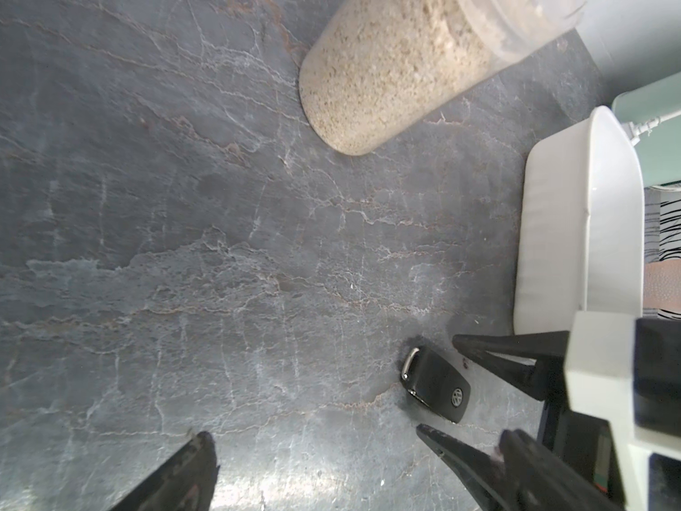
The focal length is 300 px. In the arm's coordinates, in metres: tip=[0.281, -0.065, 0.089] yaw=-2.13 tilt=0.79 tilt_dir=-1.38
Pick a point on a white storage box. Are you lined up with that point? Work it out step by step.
White storage box: pixel (581, 220)
Where the gripper would land if it went straight down: (267, 380)
Gap right in the picture ≈ 0.248 m
Gap up in the picture ≈ 0.097 m
Picture right, in the arm's axes = (cos(yaw), sin(yaw)) = (cos(-2.13), sin(-2.13)) = (-0.531, -0.848)
Picture up, in the arm's axes = (-sin(yaw), cos(yaw)) = (0.848, -0.531)
Move = gap right × picture right + gap up × picture up = 0.248 × (-0.531, -0.848) + 0.097 × (0.848, -0.531) = (-0.049, -0.262) m
New position = tip + move = (0.281, -0.065) + (-0.049, -0.262) = (0.232, -0.327) m
Length of the move = √((-0.049)² + (-0.262)²) = 0.267 m
Lined up (within 0.02 m)? 0.267 ≥ 0.02, so no
